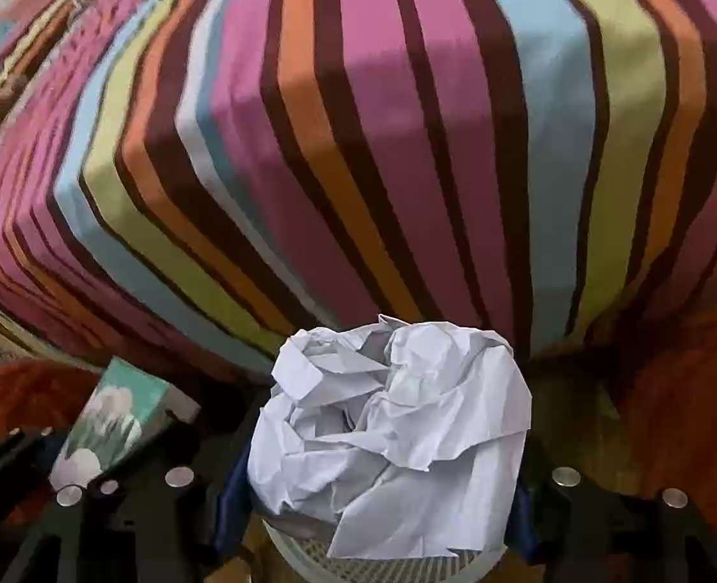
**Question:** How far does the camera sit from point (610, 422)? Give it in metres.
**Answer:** Roughly 0.48m.

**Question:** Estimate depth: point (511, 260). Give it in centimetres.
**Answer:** Roughly 22cm.

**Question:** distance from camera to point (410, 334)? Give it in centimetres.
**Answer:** Roughly 10cm.

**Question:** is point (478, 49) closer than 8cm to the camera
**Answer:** No.

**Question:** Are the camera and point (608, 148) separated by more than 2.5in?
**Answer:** Yes.

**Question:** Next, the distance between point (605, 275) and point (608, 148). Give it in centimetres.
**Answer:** Roughly 11cm.

